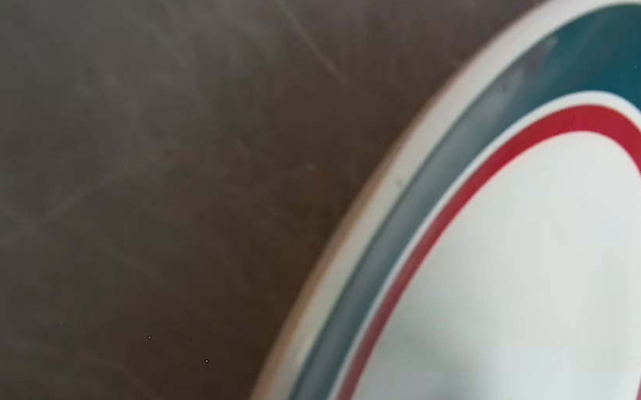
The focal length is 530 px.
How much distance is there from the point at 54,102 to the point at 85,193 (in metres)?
0.013

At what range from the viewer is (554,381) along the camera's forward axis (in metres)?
0.131

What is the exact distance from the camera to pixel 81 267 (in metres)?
0.089

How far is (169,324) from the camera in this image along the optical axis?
3.76 inches

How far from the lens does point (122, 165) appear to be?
89 millimetres

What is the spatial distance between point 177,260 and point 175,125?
21 mm

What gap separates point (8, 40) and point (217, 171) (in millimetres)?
32

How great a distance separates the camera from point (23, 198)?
3.33 inches

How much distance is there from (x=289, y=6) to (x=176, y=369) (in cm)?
6.2

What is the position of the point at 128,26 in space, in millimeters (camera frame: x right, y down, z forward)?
(-28, -24, 86)

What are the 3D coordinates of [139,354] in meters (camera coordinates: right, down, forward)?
(-0.030, 0.025, 0.095)

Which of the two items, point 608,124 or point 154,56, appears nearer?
point 154,56

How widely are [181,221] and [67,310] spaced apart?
21 millimetres

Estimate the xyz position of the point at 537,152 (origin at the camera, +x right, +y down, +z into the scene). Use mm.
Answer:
(45, -9, 105)

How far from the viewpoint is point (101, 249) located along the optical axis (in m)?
0.090

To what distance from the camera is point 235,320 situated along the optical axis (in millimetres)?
100

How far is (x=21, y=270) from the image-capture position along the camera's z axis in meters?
0.086

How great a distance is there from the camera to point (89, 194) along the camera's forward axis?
88 millimetres

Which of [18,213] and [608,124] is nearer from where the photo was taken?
[18,213]

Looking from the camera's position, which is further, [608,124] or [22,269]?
[608,124]

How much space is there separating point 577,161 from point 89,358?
101 millimetres
